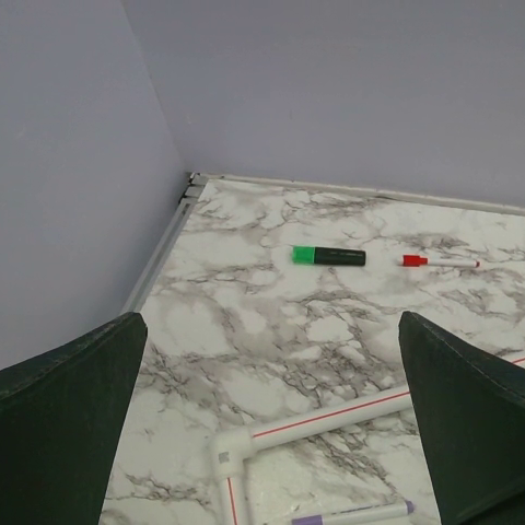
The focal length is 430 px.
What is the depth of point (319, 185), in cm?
71.9
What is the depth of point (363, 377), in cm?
51.4
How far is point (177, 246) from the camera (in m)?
0.663
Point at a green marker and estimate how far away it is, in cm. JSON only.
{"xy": [303, 254], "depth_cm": 61.8}
